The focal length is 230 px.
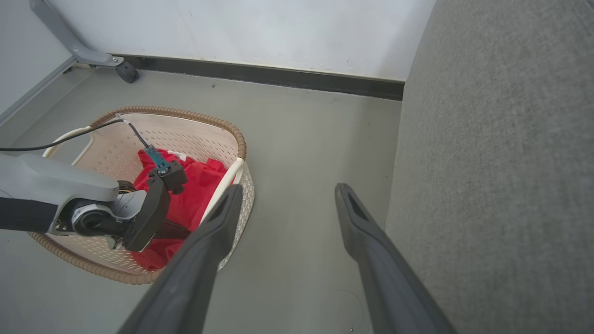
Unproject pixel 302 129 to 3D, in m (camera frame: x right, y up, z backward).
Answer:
(0.012, 0.125, -0.512)

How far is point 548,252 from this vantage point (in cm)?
6.6

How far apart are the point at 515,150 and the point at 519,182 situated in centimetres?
1.6

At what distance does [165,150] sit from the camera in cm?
45.3

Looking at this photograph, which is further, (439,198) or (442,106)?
(442,106)

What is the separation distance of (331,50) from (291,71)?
11.1 cm

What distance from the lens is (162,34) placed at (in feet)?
1.94

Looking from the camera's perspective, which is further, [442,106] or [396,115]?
[396,115]

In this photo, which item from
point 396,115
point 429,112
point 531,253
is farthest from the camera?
point 396,115

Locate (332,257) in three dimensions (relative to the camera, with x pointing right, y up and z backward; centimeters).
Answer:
(5.9, -11.9, -37.3)

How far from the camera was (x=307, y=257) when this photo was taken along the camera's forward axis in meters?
0.38

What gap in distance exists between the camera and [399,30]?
15.84 inches

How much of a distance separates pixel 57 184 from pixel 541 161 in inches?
14.22

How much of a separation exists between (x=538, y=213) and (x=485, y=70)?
3.95 inches

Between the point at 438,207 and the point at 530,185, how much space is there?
6.2 cm

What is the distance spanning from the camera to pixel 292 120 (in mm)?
527

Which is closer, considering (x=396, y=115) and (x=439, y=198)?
(x=439, y=198)

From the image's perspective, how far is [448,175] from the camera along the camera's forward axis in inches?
5.42

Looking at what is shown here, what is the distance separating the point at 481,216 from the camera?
9.7cm

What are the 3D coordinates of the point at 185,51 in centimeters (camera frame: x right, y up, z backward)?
(-30.5, 36.5, -61.5)

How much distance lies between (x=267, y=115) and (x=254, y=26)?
7.48 inches

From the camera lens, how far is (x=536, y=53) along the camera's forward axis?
0.10 meters

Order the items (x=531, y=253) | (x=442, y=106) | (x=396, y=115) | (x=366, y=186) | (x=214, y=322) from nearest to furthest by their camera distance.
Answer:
(x=531, y=253) → (x=442, y=106) → (x=214, y=322) → (x=366, y=186) → (x=396, y=115)
